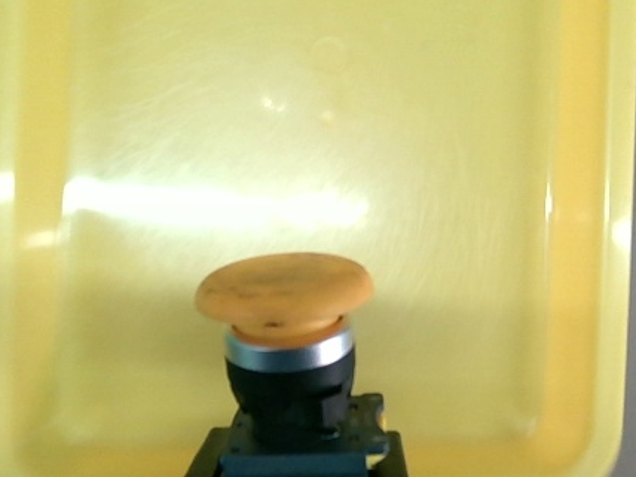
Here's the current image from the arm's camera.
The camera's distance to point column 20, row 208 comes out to 22.4 centimetres.
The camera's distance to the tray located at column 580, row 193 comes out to 25.6 centimetres.
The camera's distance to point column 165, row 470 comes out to 23.5 centimetres.
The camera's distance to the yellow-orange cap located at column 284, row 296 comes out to 12.8 centimetres.
